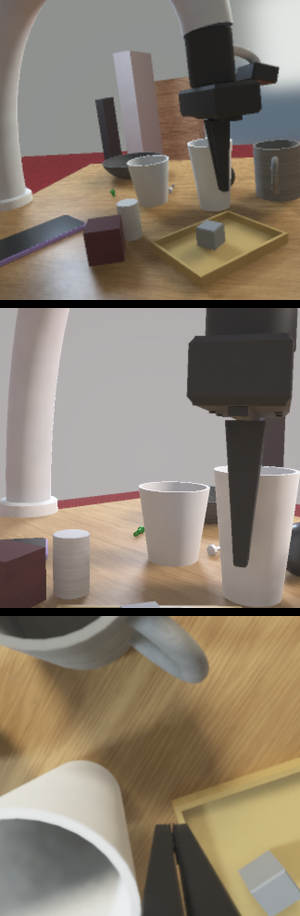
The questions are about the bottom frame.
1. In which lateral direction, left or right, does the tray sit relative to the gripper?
right
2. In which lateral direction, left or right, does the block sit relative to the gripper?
right
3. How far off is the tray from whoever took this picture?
0.207 m
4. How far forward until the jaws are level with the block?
0.017 m
